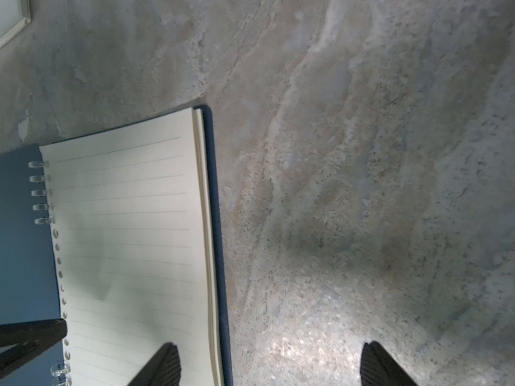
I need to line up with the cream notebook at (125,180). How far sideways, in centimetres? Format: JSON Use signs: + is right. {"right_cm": -9.0}
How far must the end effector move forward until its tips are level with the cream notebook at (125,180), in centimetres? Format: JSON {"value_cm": 10.1}
